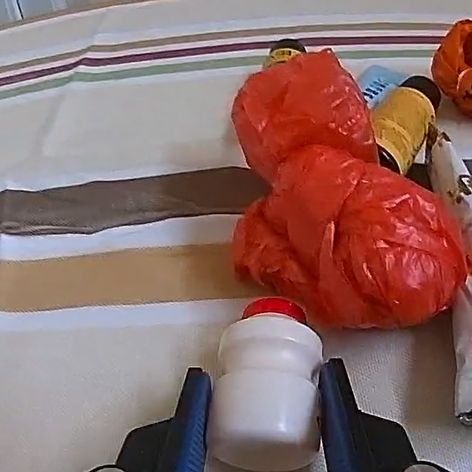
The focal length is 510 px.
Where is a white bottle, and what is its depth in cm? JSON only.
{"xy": [265, 393], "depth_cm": 10.6}
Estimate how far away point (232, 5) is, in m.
0.324
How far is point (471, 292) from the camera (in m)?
0.129
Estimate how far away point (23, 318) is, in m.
0.152
